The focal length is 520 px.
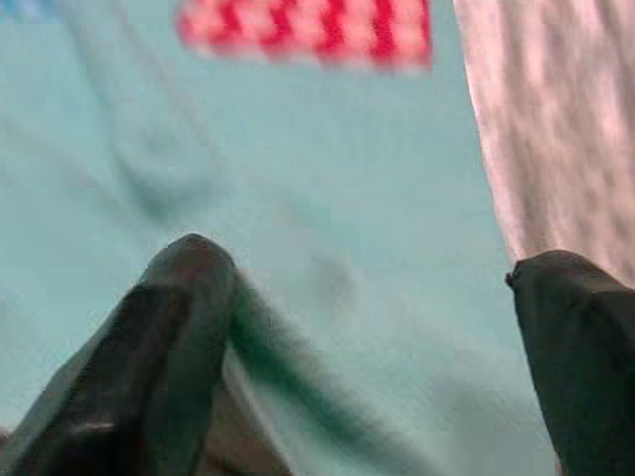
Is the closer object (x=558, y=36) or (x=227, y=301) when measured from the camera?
(x=227, y=301)

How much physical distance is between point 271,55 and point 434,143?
8.8 centimetres

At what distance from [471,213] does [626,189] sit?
0.077 metres

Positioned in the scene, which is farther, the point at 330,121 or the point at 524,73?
the point at 524,73

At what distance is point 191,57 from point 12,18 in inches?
3.37

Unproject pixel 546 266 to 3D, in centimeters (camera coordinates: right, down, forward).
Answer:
(4.1, 0.5, 9.1)

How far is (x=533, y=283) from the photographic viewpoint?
9.1 cm

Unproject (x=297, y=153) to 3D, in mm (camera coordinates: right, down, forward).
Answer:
(-8, -32, 197)

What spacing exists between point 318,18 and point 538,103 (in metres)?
0.116

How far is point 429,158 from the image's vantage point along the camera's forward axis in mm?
208

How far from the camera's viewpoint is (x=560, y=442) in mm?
77

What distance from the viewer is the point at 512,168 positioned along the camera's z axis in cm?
21.7

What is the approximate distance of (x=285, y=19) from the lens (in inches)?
10.21

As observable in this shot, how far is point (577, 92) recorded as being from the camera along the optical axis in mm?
250

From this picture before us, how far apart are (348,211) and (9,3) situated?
0.196 m

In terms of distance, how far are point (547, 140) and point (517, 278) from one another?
0.495 feet

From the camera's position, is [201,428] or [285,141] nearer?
[201,428]

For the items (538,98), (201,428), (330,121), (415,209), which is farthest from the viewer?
(538,98)

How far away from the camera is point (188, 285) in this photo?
78mm

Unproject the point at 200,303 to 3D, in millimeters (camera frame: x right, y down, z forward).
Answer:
(-17, 10, 77)

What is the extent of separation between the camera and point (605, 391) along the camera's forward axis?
67 millimetres

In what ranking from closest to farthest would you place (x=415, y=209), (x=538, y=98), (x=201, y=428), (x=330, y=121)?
(x=201, y=428), (x=415, y=209), (x=330, y=121), (x=538, y=98)

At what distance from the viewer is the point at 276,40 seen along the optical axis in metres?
0.248
